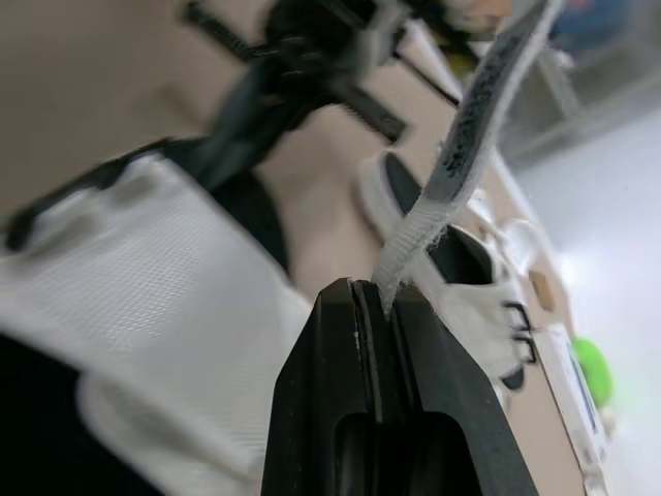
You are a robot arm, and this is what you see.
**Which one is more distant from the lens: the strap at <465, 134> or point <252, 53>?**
point <252, 53>

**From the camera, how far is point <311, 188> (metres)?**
0.260 metres

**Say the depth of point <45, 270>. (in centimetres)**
11.8 centimetres

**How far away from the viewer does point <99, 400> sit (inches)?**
4.6 inches

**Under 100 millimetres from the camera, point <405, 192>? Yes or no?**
no

